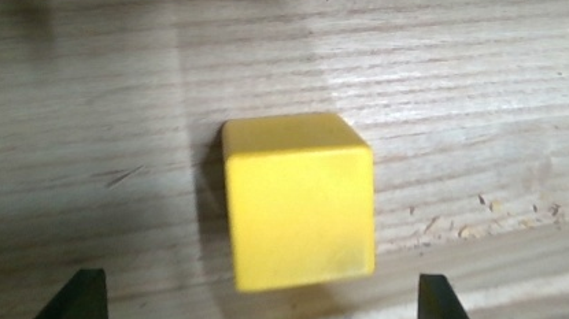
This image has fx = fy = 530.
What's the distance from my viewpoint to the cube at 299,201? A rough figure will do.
I'd estimate 17 centimeters.
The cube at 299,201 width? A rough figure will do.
Best guess: 5 centimeters.
